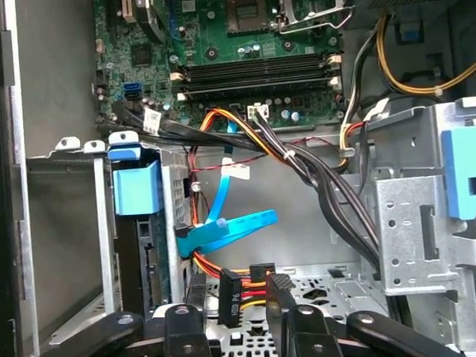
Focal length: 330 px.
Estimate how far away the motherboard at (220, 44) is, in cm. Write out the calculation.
Actual span ≈ 24.6 cm
Endpoints: (96, 44), (340, 44)
Apparent span = 340 - 96 = 244 px
Depth = focal length × actual span / apparent span = 330 × 24.6 / 244 = 33.3 cm
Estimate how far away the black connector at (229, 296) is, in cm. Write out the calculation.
Actual span ≈ 2.6 cm
Endpoints: (228, 326), (231, 271)
Apparent span = √((231 - 228)² + (326 - 271)²) = 55 px
Depth = focal length × actual span / apparent span = 330 × 2.6 / 55 = 15.6 cm
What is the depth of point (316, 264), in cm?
33.4
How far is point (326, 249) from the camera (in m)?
0.333
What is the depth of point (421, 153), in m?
0.187
